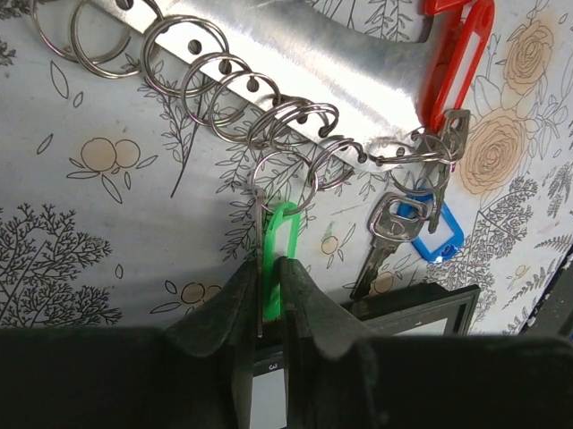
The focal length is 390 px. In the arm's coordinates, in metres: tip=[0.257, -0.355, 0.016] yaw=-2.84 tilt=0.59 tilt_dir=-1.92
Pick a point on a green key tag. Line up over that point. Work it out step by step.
Green key tag: pixel (283, 231)
Where the gripper would land: (268, 262)
Offset right in the image: about 0.005 m
Offset up in the image: about 0.014 m
Image right, in the arm's axes = (cos(yaw), sin(yaw)) = (cos(-2.84), sin(-2.84)) = (-0.955, -0.297)
Image up, in the arm's axes = (-sin(yaw), cos(yaw)) = (0.297, -0.955)
Move = offset right * image right + offset up * image up = 0.005 * (-0.955, -0.297) + 0.014 * (0.297, -0.955) = (-0.001, -0.015) m
New position = tip + move = (0.257, -0.355) + (-0.001, -0.015) = (0.256, -0.370) m
Distance to move = sqrt((-0.001)^2 + (-0.015)^2) = 0.015 m
Lined up already (within 0.02 m)? 0.015 < 0.02, so yes
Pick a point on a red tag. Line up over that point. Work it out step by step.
Red tag: pixel (459, 55)
Where the gripper would land: (268, 262)
Offset right in the image: about 0.070 m
Offset up in the image: about 0.077 m
Image right, in the arm's axes = (cos(yaw), sin(yaw)) = (cos(-2.84), sin(-2.84)) = (-0.955, -0.297)
Image up, in the arm's axes = (-sin(yaw), cos(yaw)) = (0.297, -0.955)
Move = offset right * image right + offset up * image up = 0.070 * (-0.955, -0.297) + 0.077 * (0.297, -0.955) = (-0.044, -0.094) m
New position = tip + move = (0.257, -0.355) + (-0.044, -0.094) = (0.213, -0.449) m
Distance to move = sqrt((-0.044)^2 + (-0.094)^2) = 0.104 m
Lined up already (within 0.02 m)? 0.104 >= 0.02, so no
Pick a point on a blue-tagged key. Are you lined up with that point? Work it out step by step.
Blue-tagged key: pixel (435, 239)
Where the gripper would land: (268, 262)
Offset right in the image: about 0.085 m
Offset up in the image: about -0.004 m
Image right, in the arm's axes = (cos(yaw), sin(yaw)) = (cos(-2.84), sin(-2.84)) = (-0.955, -0.297)
Image up, in the arm's axes = (-sin(yaw), cos(yaw)) = (0.297, -0.955)
Move = offset right * image right + offset up * image up = 0.085 * (-0.955, -0.297) + (-0.004) * (0.297, -0.955) = (-0.082, -0.021) m
New position = tip + move = (0.257, -0.355) + (-0.082, -0.021) = (0.175, -0.376) m
Distance to move = sqrt((-0.082)^2 + (-0.021)^2) = 0.085 m
Lined up (within 0.02 m)? 0.085 >= 0.02, so no
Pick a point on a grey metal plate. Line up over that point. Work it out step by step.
Grey metal plate: pixel (299, 63)
Where the gripper would land: (268, 262)
Offset right in the image: about 0.009 m
Offset up in the image: about 0.074 m
Image right, in the arm's axes = (cos(yaw), sin(yaw)) = (cos(-2.84), sin(-2.84)) = (-0.955, -0.297)
Image up, in the arm's axes = (-sin(yaw), cos(yaw)) = (0.297, -0.955)
Move = offset right * image right + offset up * image up = 0.009 * (-0.955, -0.297) + 0.074 * (0.297, -0.955) = (0.013, -0.073) m
New position = tip + move = (0.257, -0.355) + (0.013, -0.073) = (0.270, -0.428) m
Distance to move = sqrt(0.013^2 + (-0.073)^2) = 0.074 m
Lined up already (within 0.02 m)? 0.074 >= 0.02, so no
